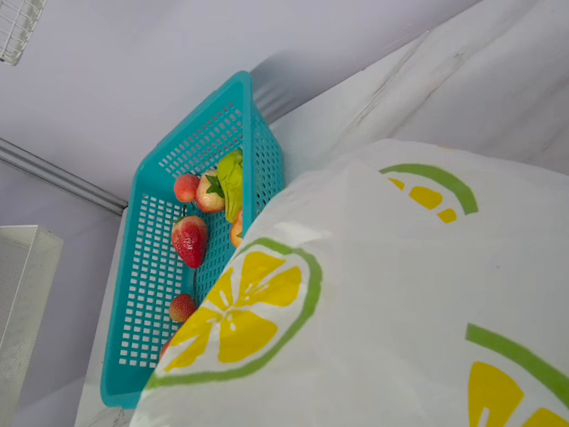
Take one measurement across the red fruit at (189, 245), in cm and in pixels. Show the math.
Actual size ≈ 7.2 cm
Edge pixels: (189, 216), (189, 267)
Size in pixels = 267 − 216 = 51 px
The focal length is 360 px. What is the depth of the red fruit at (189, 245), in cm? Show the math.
Distance = focal length × actual size / size in pixels = 360 × 7.2 / 51 = 50.8 cm
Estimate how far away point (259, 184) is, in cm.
39.5
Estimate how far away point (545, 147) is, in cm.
27.9
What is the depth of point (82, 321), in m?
0.796
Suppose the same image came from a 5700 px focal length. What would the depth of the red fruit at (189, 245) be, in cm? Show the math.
Distance = focal length × actual size / size in pixels = 5700 × 7.2 / 51 = 804.7 cm
